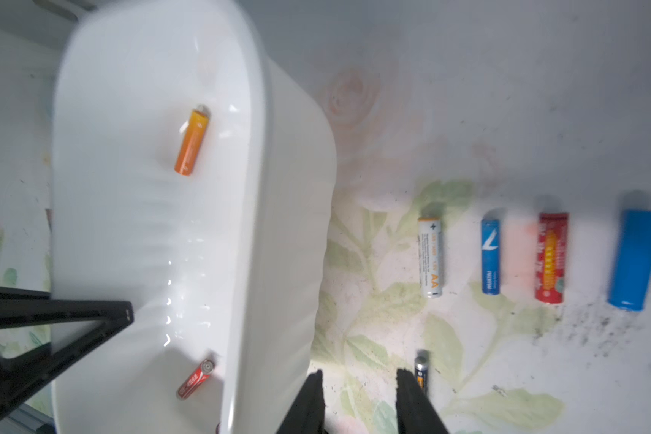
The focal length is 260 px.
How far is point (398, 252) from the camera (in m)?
0.175
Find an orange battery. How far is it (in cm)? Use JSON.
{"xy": [199, 116], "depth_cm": 18.9}
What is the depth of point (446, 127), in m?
0.154
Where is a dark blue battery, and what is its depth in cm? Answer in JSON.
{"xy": [490, 225], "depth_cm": 15.0}
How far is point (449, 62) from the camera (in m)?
0.148
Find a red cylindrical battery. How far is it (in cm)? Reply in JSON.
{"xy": [553, 222], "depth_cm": 13.9}
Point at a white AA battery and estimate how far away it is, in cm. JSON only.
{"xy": [430, 225], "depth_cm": 15.4}
